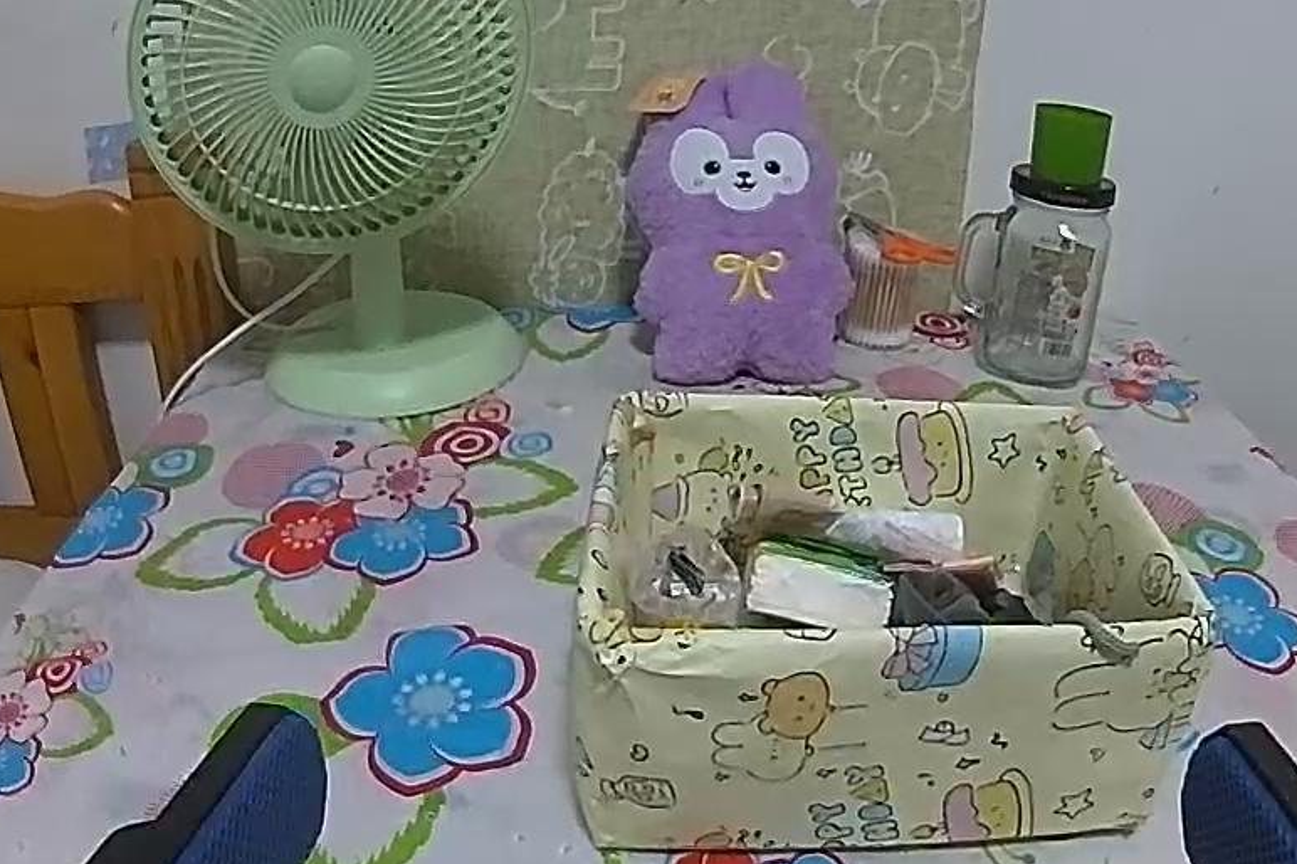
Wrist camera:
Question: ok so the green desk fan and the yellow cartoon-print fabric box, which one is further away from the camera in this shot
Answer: Between the green desk fan and the yellow cartoon-print fabric box, the object deeper in the scene is the green desk fan.

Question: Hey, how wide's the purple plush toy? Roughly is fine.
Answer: The width of the purple plush toy is 126 millimetres.

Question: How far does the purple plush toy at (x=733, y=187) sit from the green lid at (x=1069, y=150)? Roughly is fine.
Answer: The actual distance between the green lid at (x=1069, y=150) and the purple plush toy at (x=733, y=187) is close to 219 millimetres.

